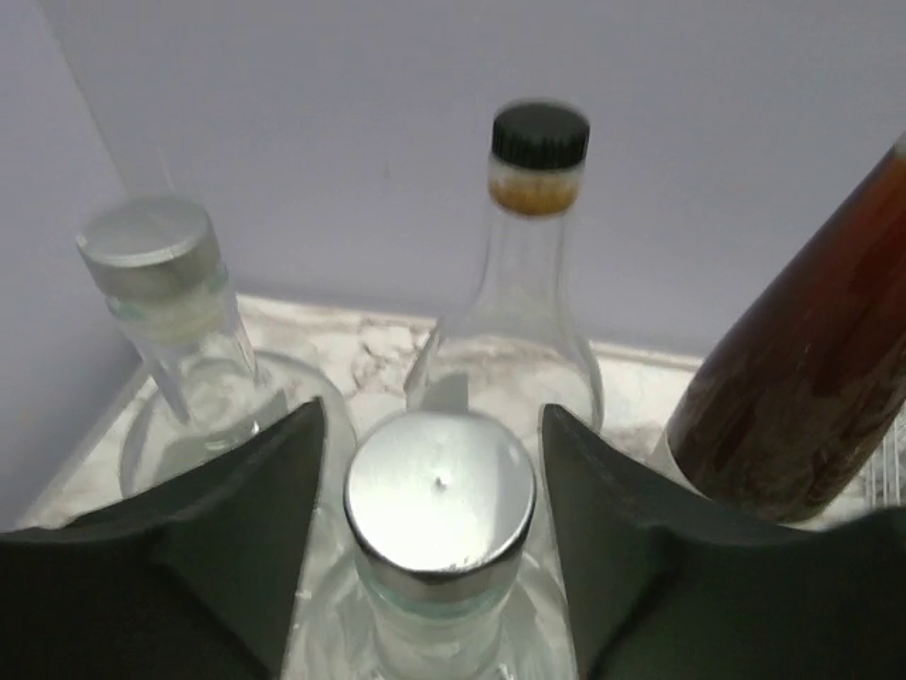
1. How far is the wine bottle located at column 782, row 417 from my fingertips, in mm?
approx. 141 mm
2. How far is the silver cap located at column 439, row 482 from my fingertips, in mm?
approx. 55 mm
